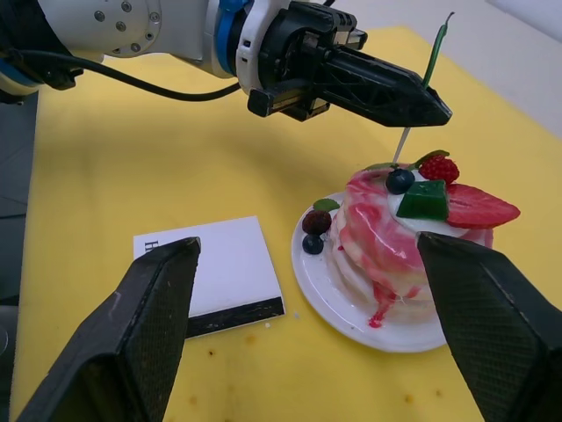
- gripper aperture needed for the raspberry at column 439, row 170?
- 1.7 cm
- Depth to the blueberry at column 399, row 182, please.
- 17.3 cm
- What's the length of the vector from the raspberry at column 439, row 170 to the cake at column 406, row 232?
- 3.8 cm
